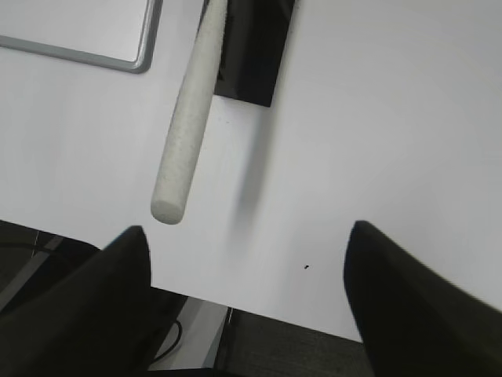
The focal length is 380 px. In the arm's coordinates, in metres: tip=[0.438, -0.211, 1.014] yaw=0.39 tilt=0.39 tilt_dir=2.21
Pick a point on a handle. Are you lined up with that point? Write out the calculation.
Handle: at (185, 135)
Going straight down, the gripper lands at: (269, 189)
Offset right in the picture ≈ -0.040 m
Offset up in the picture ≈ 0.042 m
Picture right, in the arm's axes = (cos(yaw), sin(yaw)) = (cos(0.39), sin(0.39)) = (0.925, 0.380)
Picture up, in the arm's axes = (-sin(yaw), cos(yaw)) = (-0.380, 0.925)
Move = offset right · picture right + offset up · picture up = -0.040 · (0.925, 0.380) + 0.042 · (-0.380, 0.925) = (-0.053, 0.024) m
Goal = tip + move = (0.438, -0.211) + (-0.053, 0.024) = (0.385, -0.187) m
Length of the move = √((-0.053)² + 0.024²) = 0.058 m
Lined up (within 0.02 m)? 0.058 ≥ 0.02, so no
